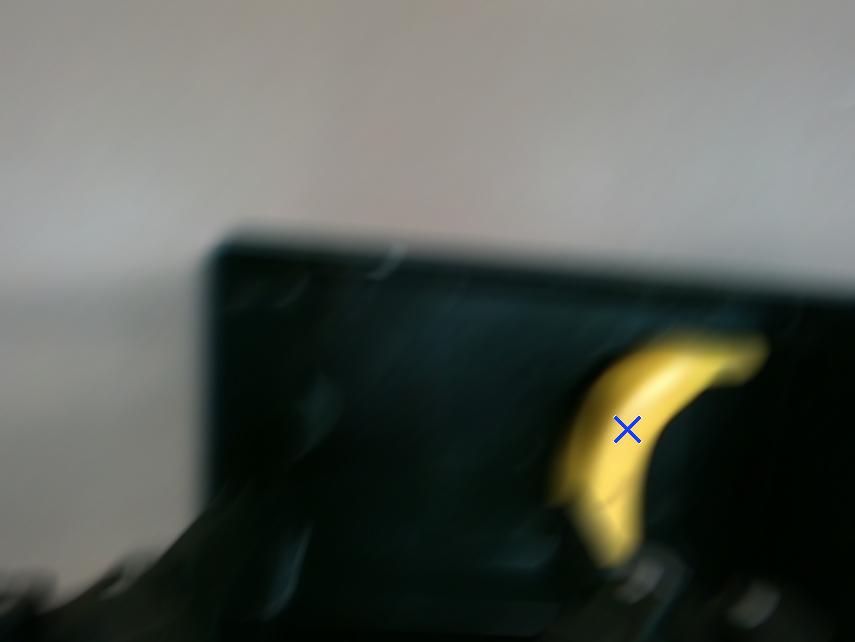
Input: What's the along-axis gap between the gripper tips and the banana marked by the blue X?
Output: 10.8cm.
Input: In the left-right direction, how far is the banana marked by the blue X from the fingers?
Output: 11.3cm to the right.
